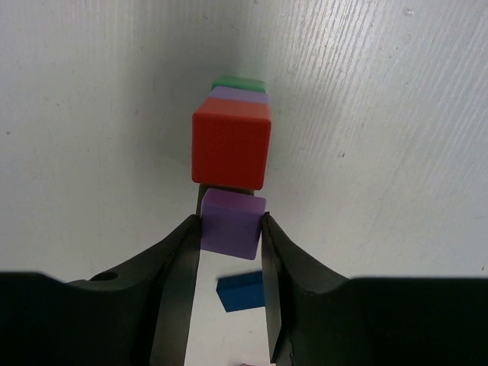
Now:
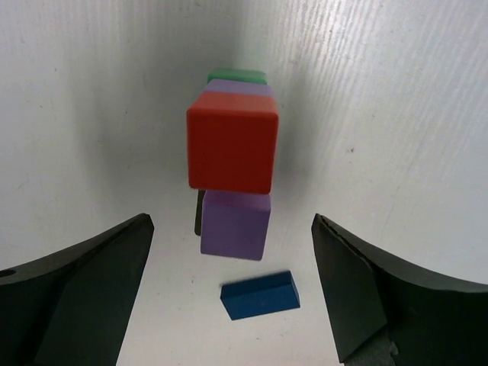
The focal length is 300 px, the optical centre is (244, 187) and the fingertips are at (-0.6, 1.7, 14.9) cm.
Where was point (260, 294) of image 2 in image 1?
[254, 288]
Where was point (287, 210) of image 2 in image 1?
[283, 209]
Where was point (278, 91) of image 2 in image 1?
[276, 98]
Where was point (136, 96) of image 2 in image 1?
[146, 98]
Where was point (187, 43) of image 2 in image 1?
[195, 51]
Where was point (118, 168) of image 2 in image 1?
[127, 163]
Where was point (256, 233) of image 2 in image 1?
[249, 234]
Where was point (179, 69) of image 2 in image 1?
[187, 75]
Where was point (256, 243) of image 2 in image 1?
[249, 243]
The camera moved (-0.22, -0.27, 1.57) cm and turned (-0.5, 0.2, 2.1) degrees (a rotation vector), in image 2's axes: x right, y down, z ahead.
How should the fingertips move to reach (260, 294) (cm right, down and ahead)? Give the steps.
In image 1: (254, 288)
Lens distortion: small
Corrected for the turn = (254, 288) rotated by (0.5, -0.2, -2.1) degrees = (257, 285)
Parallax in y = 285 - 294 = -9 px, too small to triangulate
Estimated depth ~ 23.8 cm
Right of the camera = (x - centre x) * depth / focal length = (260 - 244) * 23.8 / 300 = 1.3 cm
Down from the camera = (y - centre y) * depth / focal length = (294 - 187) * 23.8 / 300 = 8.5 cm
From the fingertips = (right, down, depth) - fingertips = (1.3, 8.5, 23.8) - (-0.6, 1.7, 14.9) = (1.9, 6.8, 8.9) cm
Between the fingers? no
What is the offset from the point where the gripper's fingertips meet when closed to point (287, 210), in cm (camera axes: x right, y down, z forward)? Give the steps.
In image 1: (283, 209)
Lens distortion: small
Corrected for the turn = (283, 209) rotated by (0.5, -0.2, -2.1) degrees = (283, 205)
Parallax in y = 205 - 210 = -5 px, too small to triangulate
Estimated depth ~ 21.5 cm
Right of the camera = (x - centre x) * depth / focal length = (287 - 244) * 21.5 / 300 = 3.1 cm
Down from the camera = (y - centre y) * depth / focal length = (210 - 187) * 21.5 / 300 = 1.6 cm
From the fingertips = (right, down, depth) - fingertips = (3.1, 1.6, 21.5) - (-0.6, 1.7, 14.9) = (3.7, -0.1, 6.6) cm
Between the fingers? no
